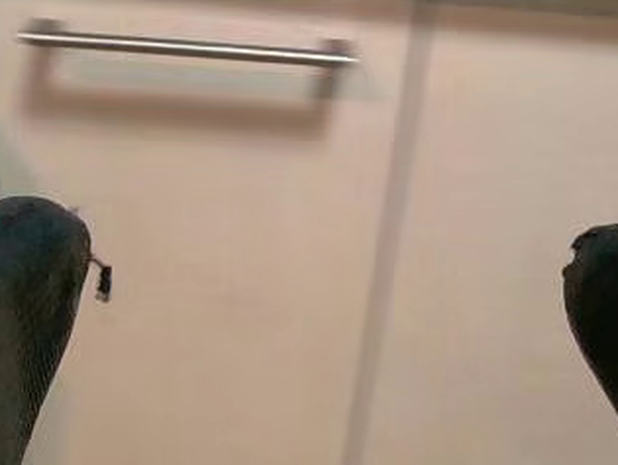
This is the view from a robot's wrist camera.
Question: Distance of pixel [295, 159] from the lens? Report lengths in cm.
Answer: 54.0

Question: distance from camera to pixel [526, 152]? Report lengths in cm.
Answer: 53.3

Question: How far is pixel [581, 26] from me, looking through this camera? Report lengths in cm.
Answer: 48.6

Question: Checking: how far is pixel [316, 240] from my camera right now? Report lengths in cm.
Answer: 57.4

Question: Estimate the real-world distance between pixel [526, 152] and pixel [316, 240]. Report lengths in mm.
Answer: 158

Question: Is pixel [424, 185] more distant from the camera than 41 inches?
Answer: no

